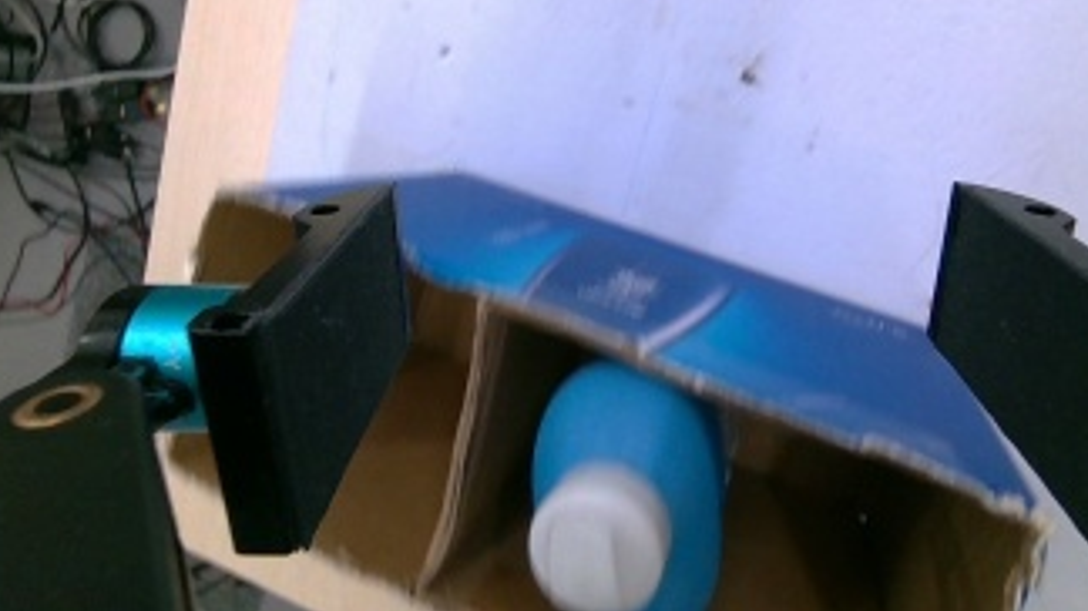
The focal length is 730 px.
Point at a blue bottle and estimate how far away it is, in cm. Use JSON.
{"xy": [636, 464], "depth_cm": 17.7}
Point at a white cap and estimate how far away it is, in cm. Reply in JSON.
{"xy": [599, 542], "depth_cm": 16.6}
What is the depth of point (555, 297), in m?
0.203
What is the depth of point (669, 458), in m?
0.183
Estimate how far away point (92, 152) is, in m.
1.259
